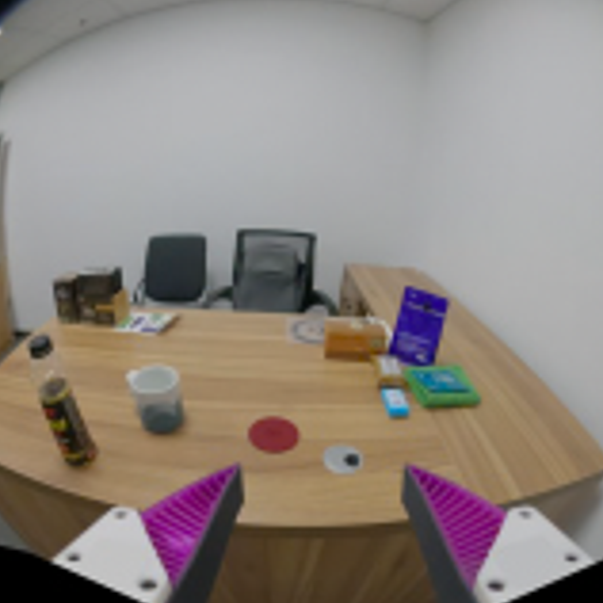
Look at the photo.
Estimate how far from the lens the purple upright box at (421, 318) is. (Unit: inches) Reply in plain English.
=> I'd say 31.7 inches.
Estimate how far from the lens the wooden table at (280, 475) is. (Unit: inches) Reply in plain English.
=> I'd say 18.7 inches.
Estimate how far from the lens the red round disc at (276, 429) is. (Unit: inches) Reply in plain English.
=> I'd say 22.6 inches.
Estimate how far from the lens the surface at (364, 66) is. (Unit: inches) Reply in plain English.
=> I'd say 67.3 inches.
